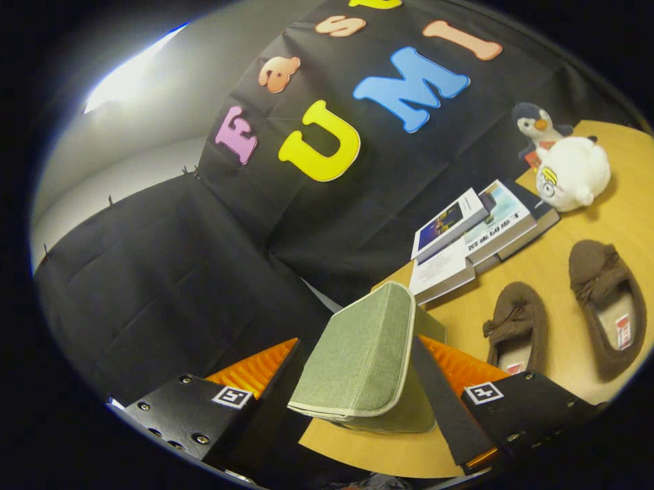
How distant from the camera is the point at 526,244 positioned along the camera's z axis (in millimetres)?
301

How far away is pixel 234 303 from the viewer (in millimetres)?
930

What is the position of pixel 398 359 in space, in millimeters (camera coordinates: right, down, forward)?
(81, 157, 223)

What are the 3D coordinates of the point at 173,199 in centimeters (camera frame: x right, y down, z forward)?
(-94.4, -31.9, 109.7)

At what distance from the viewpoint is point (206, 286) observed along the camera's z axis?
916mm

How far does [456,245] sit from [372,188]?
0.455 m

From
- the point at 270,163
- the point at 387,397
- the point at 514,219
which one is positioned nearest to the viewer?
the point at 387,397

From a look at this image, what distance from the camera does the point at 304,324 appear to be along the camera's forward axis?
99.9 cm

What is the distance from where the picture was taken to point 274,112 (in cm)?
81.6

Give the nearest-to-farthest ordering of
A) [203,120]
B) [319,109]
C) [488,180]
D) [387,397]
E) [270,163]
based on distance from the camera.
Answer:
[387,397] < [488,180] < [319,109] < [270,163] < [203,120]

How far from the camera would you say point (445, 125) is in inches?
21.97

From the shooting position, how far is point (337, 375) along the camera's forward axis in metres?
0.245

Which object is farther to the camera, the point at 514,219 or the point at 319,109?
the point at 319,109

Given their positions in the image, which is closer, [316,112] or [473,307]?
[473,307]

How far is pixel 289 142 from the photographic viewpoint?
85.8 centimetres

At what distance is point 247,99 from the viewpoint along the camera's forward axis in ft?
2.740

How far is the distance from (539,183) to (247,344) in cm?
113.6

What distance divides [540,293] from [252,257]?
1147 mm

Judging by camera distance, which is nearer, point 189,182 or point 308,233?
point 308,233

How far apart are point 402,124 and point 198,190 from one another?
1214mm

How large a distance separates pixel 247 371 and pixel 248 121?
1173mm

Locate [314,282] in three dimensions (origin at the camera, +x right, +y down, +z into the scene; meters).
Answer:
(-0.070, 0.226, 1.179)

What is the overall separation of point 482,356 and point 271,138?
1106mm
